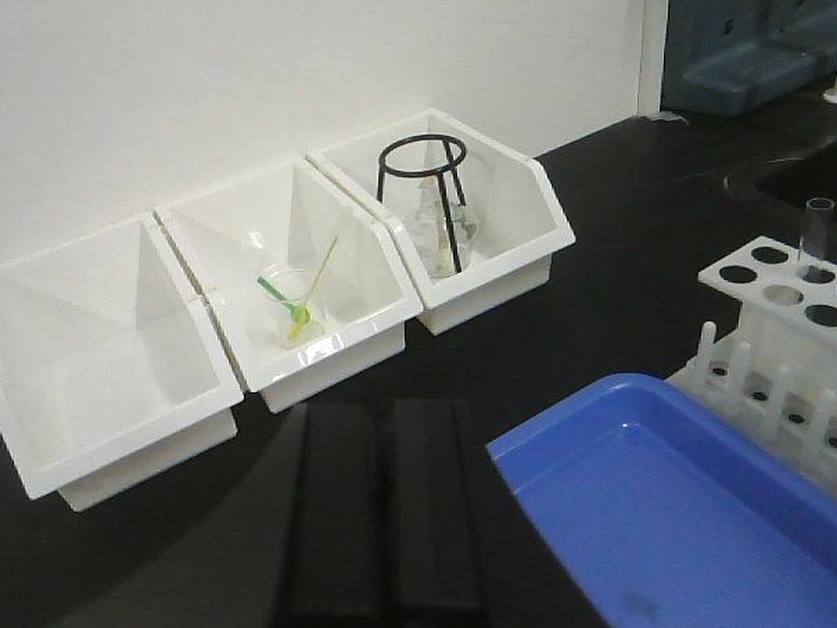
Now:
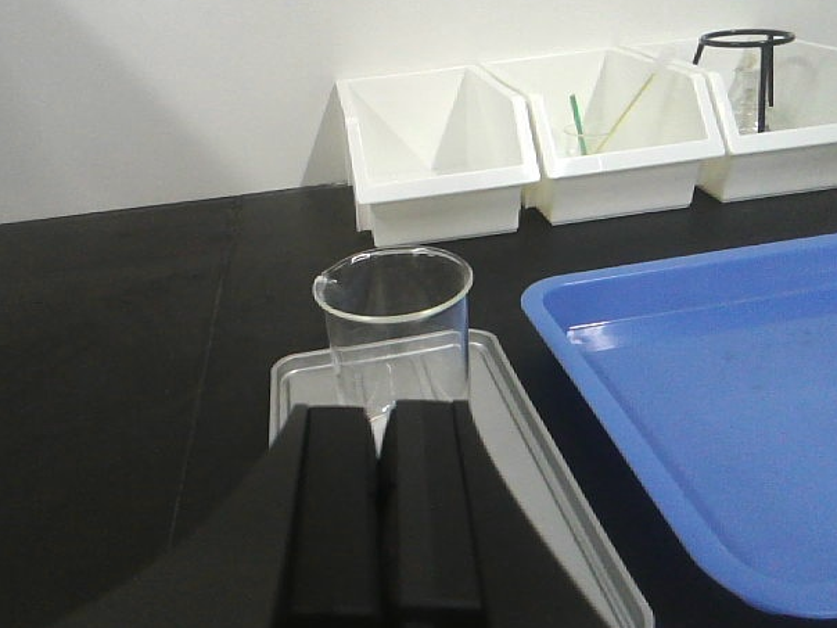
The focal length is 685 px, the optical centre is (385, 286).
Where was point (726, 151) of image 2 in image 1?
[424, 307]
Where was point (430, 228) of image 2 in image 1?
[135, 472]
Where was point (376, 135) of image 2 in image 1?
[53, 316]
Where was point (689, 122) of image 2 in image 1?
[384, 277]
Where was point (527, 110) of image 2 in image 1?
[210, 318]
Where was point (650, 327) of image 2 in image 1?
hidden
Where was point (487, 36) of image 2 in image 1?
[155, 179]
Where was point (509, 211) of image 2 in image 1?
[220, 425]
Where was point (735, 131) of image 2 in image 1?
[428, 280]
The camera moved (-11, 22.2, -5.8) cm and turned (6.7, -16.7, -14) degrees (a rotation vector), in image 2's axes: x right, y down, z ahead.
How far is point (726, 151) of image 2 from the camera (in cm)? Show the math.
Match in image 1: (424, 307)
Lens distortion: small
Corrected for the turn = (424, 307) rotated by (-6.7, 16.7, 14) degrees = (616, 427)
Disparity in y = 427 - 151 = 276 px
Pixels from centre = 427 - 286 = 141 px
Depth = (focal length · move down - pixels from centre · move ahead) / disparity = (685 · 22.2 - 141 · (-5.8)) / 276 = (15207 - (-817.8)) / 276 = 16024.8 / 276 = 58.1 cm
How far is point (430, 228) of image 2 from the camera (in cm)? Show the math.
Match in image 1: (135, 472)
Lens distortion: small
Corrected for the turn = (135, 472) rotated by (-6.7, 16.7, 14) degrees = (294, 504)
Disparity in y = 504 - 228 = 276 px
Pixels from centre = 504 - 286 = 218 px
Depth = (focal length · move down - pixels from centre · move ahead) / disparity = (685 · 22.2 - 218 · (-5.8)) / 276 = (15207 - (-1264.4)) / 276 = 16471.4 / 276 = 59.7 cm
